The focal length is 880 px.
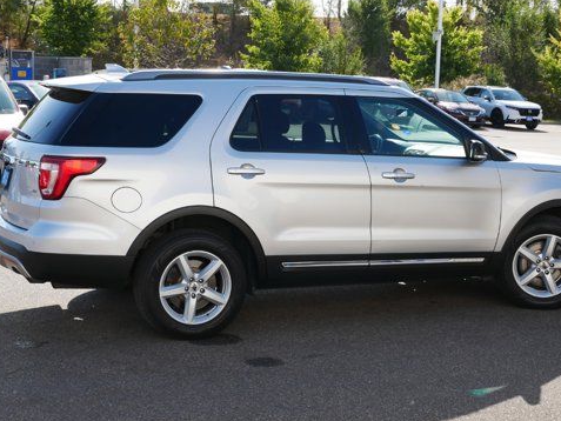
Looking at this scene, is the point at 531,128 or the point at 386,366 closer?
the point at 386,366

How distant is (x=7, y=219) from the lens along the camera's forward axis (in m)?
6.21

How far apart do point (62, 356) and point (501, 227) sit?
134 inches

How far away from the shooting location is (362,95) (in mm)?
6551

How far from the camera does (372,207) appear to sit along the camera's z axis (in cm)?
640

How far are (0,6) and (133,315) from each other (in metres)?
55.4

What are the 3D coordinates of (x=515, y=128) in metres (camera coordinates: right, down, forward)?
(10.09, -3.51, 37.57)

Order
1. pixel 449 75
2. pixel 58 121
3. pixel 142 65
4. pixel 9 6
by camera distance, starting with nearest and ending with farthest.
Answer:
1. pixel 58 121
2. pixel 142 65
3. pixel 449 75
4. pixel 9 6

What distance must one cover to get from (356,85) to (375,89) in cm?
14

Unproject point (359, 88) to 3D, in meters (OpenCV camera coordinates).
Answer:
(0.59, -0.91, 6.56)

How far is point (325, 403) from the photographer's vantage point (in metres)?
4.90

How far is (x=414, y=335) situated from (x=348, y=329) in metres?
0.48

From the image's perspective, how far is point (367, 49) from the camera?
5573cm

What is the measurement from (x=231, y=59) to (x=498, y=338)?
190 ft

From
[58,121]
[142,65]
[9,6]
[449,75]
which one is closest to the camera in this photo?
[58,121]

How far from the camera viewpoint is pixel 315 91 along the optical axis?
6463mm

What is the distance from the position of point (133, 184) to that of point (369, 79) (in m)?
2.05

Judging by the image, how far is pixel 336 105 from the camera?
6.49 m

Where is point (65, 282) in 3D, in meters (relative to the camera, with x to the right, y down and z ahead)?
(-1.42, 0.48, 5.88)

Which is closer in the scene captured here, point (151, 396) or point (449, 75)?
point (151, 396)

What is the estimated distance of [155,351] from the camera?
5.82 m

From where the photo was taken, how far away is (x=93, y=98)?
594 cm
